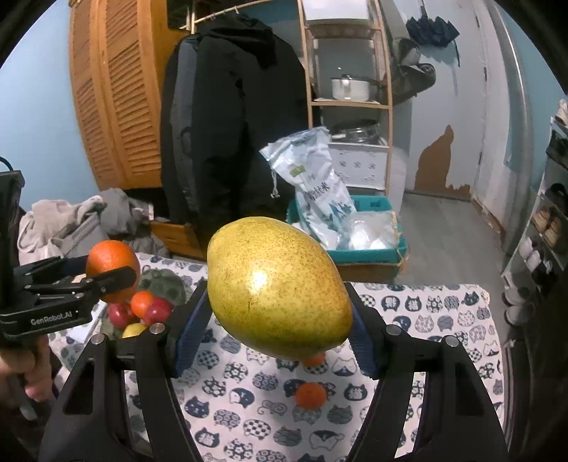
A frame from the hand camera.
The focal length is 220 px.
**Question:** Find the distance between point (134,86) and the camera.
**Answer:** 59.9 cm

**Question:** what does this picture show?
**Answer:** it shows a yellow-green fruit held between black gripper fingers over an owl-print tablecloth in a cluttered room.

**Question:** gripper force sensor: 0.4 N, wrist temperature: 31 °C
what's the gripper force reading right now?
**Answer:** the gripper force reads 0.4 N.

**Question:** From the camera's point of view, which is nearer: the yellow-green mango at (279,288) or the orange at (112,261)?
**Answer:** The yellow-green mango

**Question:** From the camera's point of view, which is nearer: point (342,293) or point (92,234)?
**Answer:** Point (342,293)

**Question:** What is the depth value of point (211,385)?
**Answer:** 27.5 cm

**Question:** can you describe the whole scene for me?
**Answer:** a black gripper is holding a big yellow-green fruit above a table covered with a white cloth with an owl pattern. more fruit sits in a bowl on the left, and a hand holds another black device next to it. behind the table there are dark jackets hanging up, a shelf with a white pot, and shoes on a rack to the right.

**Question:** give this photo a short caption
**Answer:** gripper holding a yellow-green fruit

